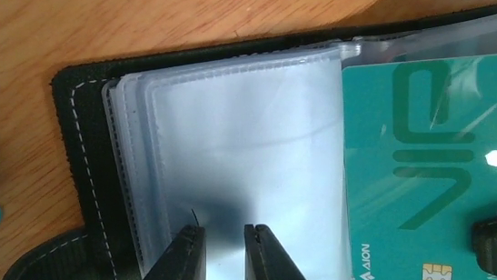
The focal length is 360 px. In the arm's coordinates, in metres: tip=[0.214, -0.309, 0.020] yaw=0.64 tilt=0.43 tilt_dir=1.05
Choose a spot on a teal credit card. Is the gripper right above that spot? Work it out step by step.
Teal credit card: at (431, 125)
Spot straight below the gripper: (222, 239)
Gap right in the image ≈ 0.052 m
Gap up in the image ≈ 0.031 m
Image right, in the arm's axes = (cos(yaw), sin(yaw)) = (cos(0.64), sin(0.64)) = (0.802, 0.597)
Image up, in the arm's axes = (-sin(yaw), cos(yaw)) = (-0.597, 0.802)
Move = gap right * image right + gap up * image up = 0.052 * (0.802, 0.597) + 0.031 * (-0.597, 0.802) = (0.023, 0.056) m
New position = tip + move = (0.214, -0.309) + (0.023, 0.056) = (0.237, -0.253) m
Length of the move = sqrt(0.023^2 + 0.056^2) = 0.061 m
Lined up (within 0.02 m)? 0.061 >= 0.02, so no
